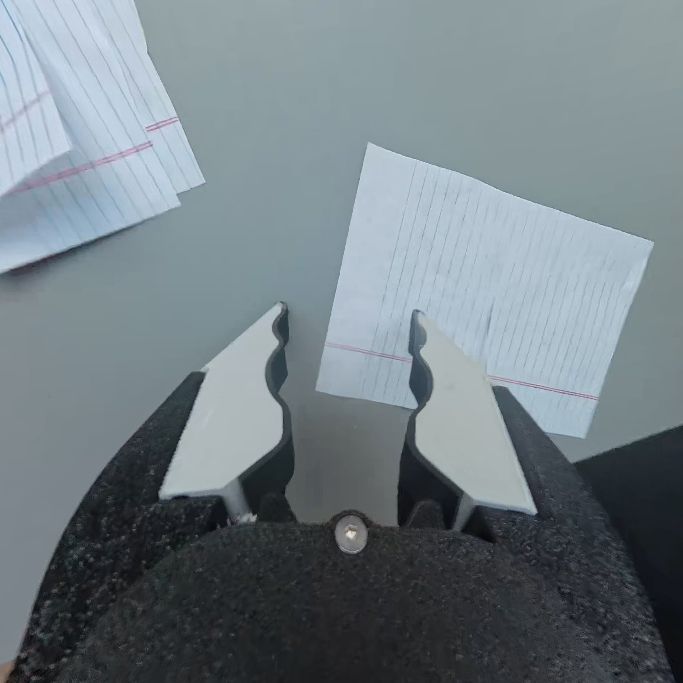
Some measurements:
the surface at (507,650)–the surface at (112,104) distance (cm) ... 20.4
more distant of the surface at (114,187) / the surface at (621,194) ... surface at (621,194)
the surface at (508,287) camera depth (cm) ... 17.0
